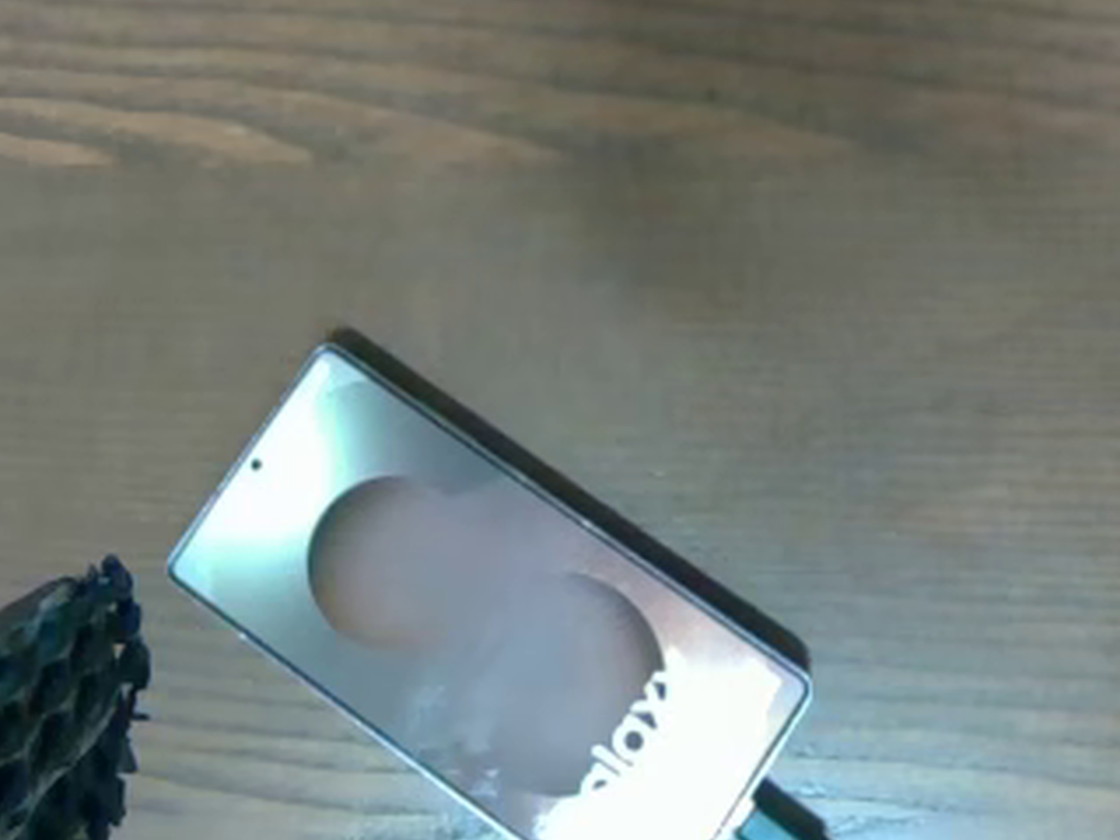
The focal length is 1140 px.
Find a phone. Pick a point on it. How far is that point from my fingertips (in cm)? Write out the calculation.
Where the fingertips would meet: pixel (672, 655), depth ~ 9.5 cm
Phone: pixel (488, 621), depth ~ 30.0 cm
Forward = object depth - fingertip depth = 30.0 - 9.5 = 20.5 cm
Right of the fingertips ~ -5.1 cm
Down from the fingertips ~ 6.4 cm
Total distance = sqrt(forward**2 + right**2 + down**2) = sqrt(20.5**2 + (-5.1)**2 + 6.4**2) = 22.1 cm
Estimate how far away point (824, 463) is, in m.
0.315
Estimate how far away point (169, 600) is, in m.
0.312
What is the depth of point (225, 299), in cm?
32.7
